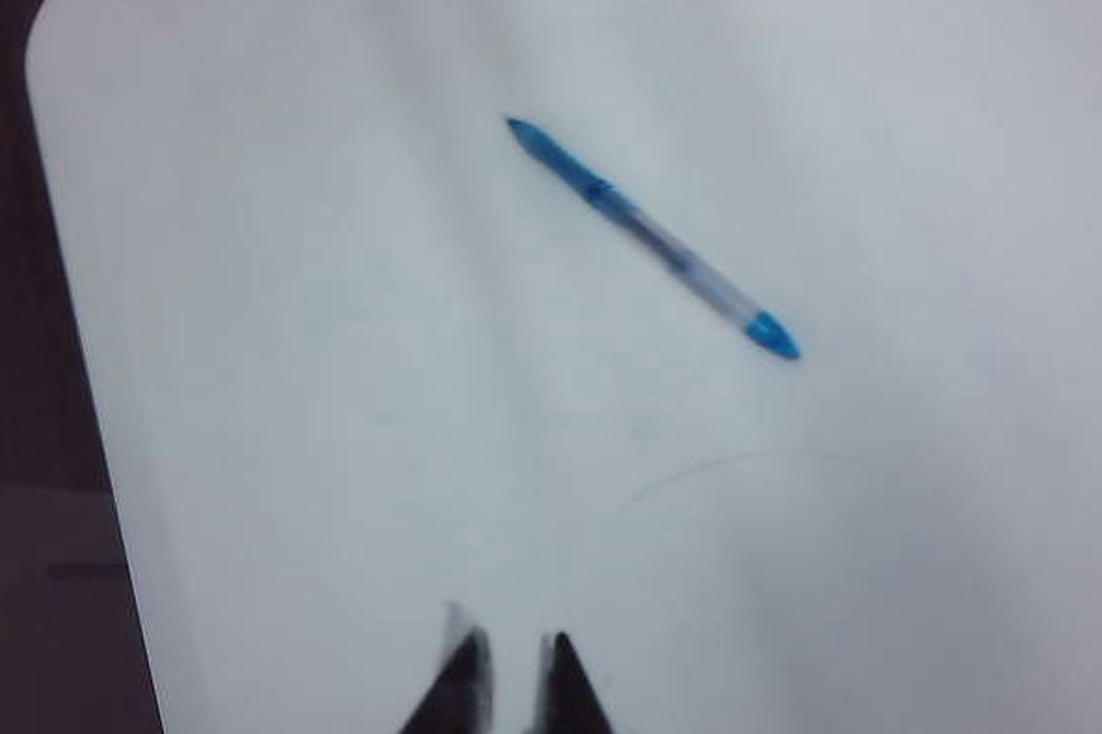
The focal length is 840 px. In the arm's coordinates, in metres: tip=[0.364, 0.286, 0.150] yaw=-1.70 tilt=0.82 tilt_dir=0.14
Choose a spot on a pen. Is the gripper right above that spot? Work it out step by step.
Pen: at (734, 304)
Spot straight below the gripper: (715, 567)
Gap right in the image ≈ 0.008 m
Gap up in the image ≈ 0.085 m
Image right, in the arm's axes = (cos(yaw), sin(yaw)) = (cos(-1.70), sin(-1.70)) = (-0.129, -0.992)
Image up, in the arm's axes = (-sin(yaw), cos(yaw)) = (0.992, -0.129)
Move = gap right * image right + gap up * image up = 0.008 * (-0.129, -0.992) + 0.085 * (0.992, -0.129) = (0.083, -0.019) m
Goal = tip + move = (0.364, 0.286) + (0.083, -0.019) = (0.447, 0.267) m
Distance to move = sqrt(0.083^2 + (-0.019)^2) = 0.085 m
Lined up (within 0.02 m)? 0.085 >= 0.02, so no
